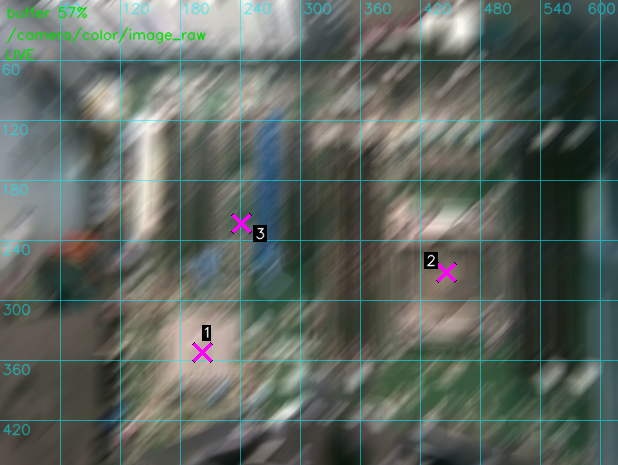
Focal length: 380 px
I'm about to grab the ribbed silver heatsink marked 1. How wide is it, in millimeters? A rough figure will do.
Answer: 45 mm
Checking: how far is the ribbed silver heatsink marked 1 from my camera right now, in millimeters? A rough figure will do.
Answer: 245 mm
